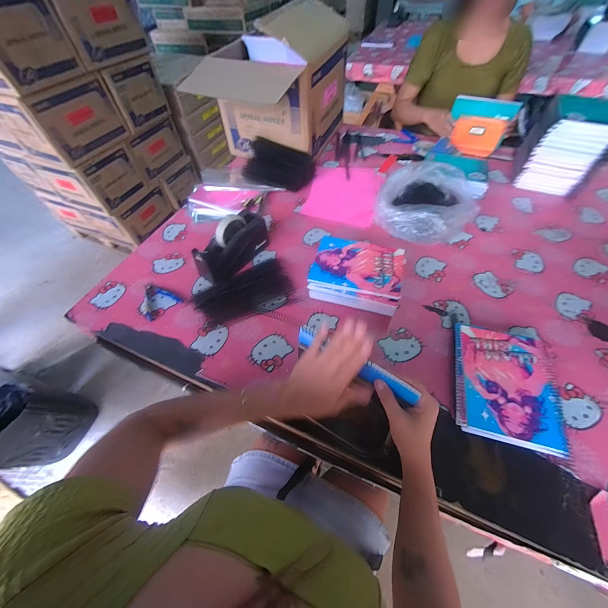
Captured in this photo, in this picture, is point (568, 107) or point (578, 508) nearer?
point (578, 508)

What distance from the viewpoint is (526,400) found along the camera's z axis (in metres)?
0.453

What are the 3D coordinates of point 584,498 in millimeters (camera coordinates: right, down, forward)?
(442, 307, 412)

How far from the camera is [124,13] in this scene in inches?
54.50

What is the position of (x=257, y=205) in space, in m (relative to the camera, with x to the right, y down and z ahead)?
(-0.150, -0.320, 0.848)

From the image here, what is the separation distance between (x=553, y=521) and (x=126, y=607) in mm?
562

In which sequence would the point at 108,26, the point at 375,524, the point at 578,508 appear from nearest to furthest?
the point at 578,508 < the point at 375,524 < the point at 108,26

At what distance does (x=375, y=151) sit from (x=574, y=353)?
91.0 cm

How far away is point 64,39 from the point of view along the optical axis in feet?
4.118

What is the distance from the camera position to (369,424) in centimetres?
47.1

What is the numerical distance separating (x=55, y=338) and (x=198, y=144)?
1816 mm

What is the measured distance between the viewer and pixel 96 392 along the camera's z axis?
1.477 meters

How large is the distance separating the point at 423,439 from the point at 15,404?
1679 mm

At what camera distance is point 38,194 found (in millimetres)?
1946

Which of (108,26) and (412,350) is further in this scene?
(108,26)

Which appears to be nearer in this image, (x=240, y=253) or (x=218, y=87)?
(x=240, y=253)

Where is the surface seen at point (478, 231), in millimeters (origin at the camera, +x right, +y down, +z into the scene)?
(510, -210, 762)

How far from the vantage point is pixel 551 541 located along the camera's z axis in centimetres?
38.6

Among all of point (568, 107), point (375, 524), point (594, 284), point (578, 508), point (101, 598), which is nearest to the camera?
point (101, 598)

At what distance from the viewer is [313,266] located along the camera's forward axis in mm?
604

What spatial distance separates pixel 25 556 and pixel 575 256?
108.3 centimetres

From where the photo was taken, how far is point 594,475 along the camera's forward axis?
42.6 cm

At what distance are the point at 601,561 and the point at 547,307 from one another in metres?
0.449
